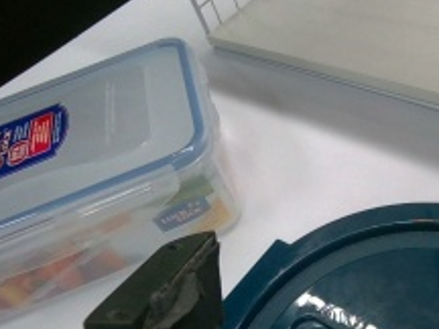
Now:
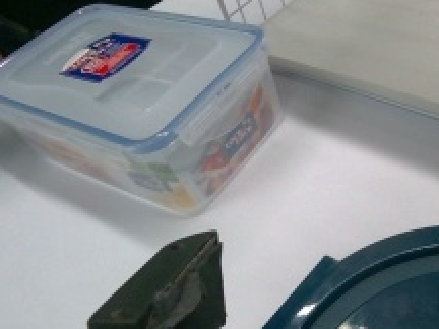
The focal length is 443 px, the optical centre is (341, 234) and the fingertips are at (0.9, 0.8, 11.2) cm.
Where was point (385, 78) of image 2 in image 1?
[353, 61]
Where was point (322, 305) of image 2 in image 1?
[271, 289]
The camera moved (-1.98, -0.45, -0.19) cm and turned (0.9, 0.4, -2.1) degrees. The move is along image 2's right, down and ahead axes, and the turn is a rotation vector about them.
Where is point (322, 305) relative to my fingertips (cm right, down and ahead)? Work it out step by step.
In image 1: (271, 289)
Lens distortion: small
Without the rotation = (271, 289) rotated by (-0.9, -0.4, 2.1) degrees = (266, 293)
Parallax in x = 266 − 322 = -56 px
Pixels from centre = 266 − 341 = -75 px
Depth = (focal length × move right − pixels from centre × move ahead) / parallax = (443 × (-1.98) − (-75) × (-0.19)) / (-56) = (-877.14 − 14.25) / (-56) = -891.39 / (-56) = 15.9 cm
Right of the camera = (x − centre x) × depth / focal length = (322 − 341) × 15.9 / 443 = -0.7 cm
Down from the camera = (y − centre y) × depth / focal length = (305 − 234) × 15.9 / 443 = 2.5 cm
Offset = (right, down, depth) − fingertips = (-0.7, 2.5, 15.9) − (0.9, 0.8, 11.2) = (-1.6, 1.7, 4.7) cm
Between the fingers? no
